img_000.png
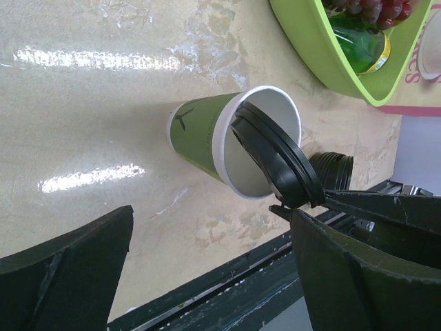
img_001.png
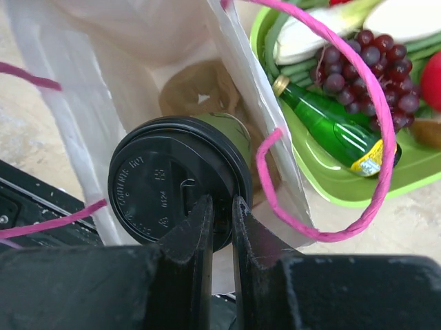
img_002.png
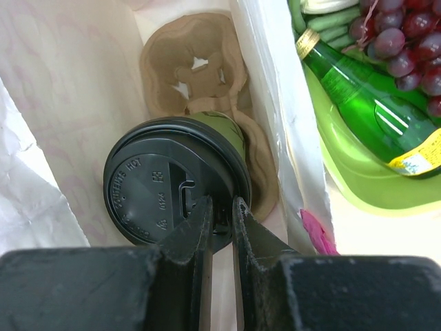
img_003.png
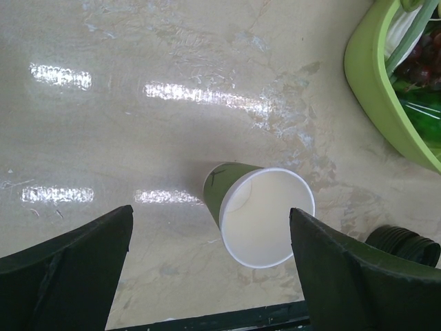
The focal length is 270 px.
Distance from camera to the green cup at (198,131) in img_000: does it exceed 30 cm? no
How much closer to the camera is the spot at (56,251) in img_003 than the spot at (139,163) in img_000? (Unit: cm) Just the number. 18.0
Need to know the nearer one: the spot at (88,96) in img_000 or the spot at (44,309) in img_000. spot at (44,309) in img_000
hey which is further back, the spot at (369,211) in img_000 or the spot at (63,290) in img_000 spot at (369,211) in img_000
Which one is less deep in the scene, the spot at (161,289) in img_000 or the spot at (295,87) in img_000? spot at (161,289) in img_000
